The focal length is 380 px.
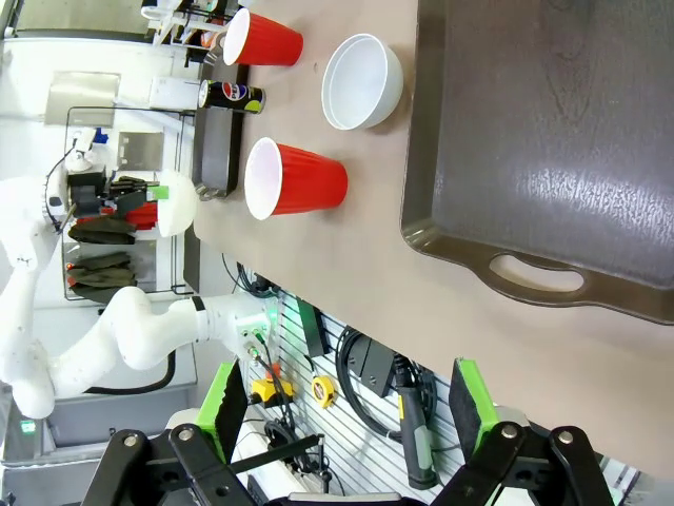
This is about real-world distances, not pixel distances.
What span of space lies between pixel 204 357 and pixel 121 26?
12.651 ft

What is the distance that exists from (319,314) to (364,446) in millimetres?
296

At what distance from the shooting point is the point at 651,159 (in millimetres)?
198

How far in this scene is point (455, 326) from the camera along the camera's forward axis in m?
0.36

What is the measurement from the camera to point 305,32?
0.55 meters

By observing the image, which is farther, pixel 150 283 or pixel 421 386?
pixel 150 283

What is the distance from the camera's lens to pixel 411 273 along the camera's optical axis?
1.330 feet

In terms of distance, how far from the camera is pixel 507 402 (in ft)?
1.02

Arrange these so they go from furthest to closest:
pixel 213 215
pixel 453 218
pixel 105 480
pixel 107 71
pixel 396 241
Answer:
1. pixel 107 71
2. pixel 213 215
3. pixel 396 241
4. pixel 453 218
5. pixel 105 480

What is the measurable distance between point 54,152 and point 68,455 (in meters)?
3.25

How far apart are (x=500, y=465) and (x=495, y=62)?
0.33 m

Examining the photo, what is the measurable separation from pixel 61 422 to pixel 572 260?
5.01 metres

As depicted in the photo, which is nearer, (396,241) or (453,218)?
(453,218)

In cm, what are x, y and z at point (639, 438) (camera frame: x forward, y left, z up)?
(20.5, -23.4, -13.6)

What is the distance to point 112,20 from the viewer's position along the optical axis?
9.206 ft

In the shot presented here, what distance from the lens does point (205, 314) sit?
2.992 ft

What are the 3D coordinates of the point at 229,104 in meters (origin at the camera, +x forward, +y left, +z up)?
(0.634, 0.197, 0.283)

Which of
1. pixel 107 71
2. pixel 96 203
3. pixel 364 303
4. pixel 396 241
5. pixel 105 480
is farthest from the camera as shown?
pixel 107 71

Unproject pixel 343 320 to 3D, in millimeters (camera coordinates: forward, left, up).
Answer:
(506, -8, -79)

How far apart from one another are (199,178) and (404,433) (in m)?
0.82

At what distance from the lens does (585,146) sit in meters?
0.24

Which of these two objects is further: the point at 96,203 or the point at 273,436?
the point at 273,436

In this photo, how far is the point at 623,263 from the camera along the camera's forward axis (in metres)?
0.22
